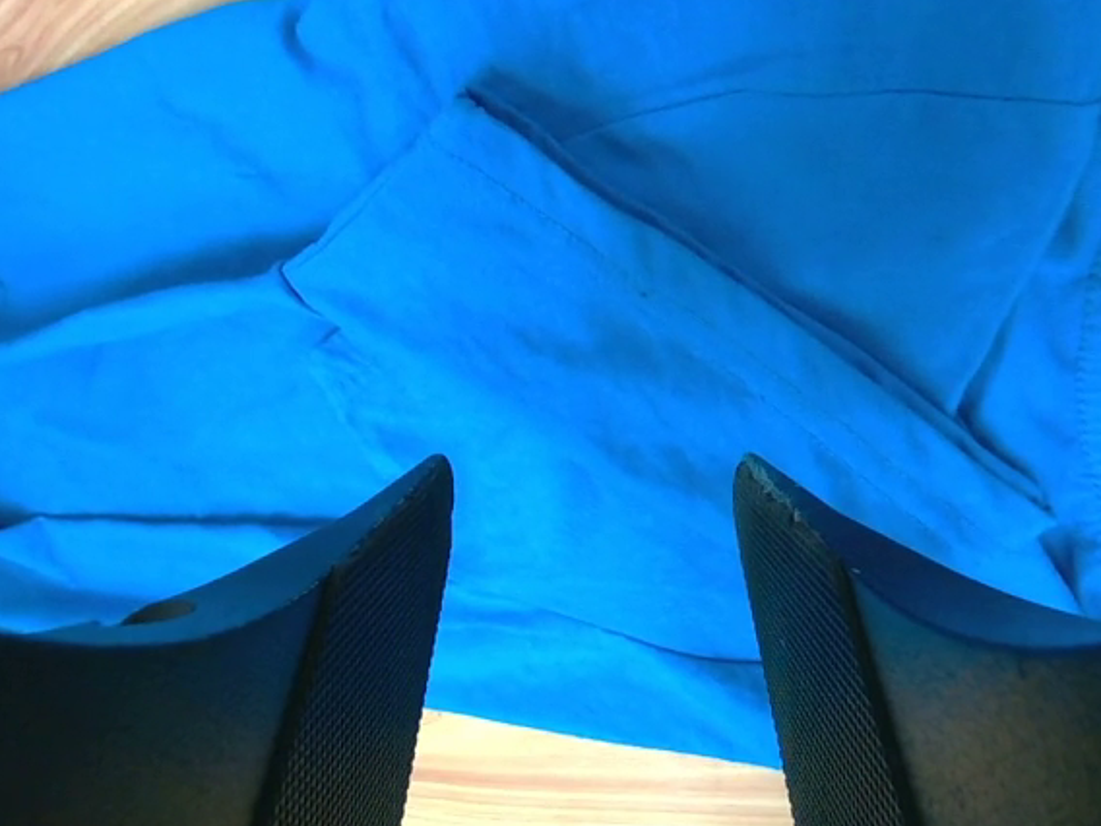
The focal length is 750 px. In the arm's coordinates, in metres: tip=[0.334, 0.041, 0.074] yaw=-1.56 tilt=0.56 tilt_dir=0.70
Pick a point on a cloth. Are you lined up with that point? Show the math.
Cloth: pixel (594, 204)
Spot straight below the gripper: (661, 388)
Gap right in the picture ≈ -0.014 m
Gap up in the picture ≈ 0.046 m
Picture right, in the arm's axes = (cos(yaw), sin(yaw)) = (cos(-1.56), sin(-1.56)) = (0.011, -1.000)
Picture up, in the arm's axes = (-sin(yaw), cos(yaw)) = (1.000, 0.011)
Move = gap right · picture right + gap up · picture up = -0.014 · (0.011, -1.000) + 0.046 · (1.000, 0.011) = (0.046, 0.015) m
Target = tip + move = (0.334, 0.041) + (0.046, 0.015) = (0.380, 0.056) m
Distance to move = √(0.046² + 0.015²) = 0.048 m
Lined up (within 0.02 m)? 0.048 ≥ 0.02, so no
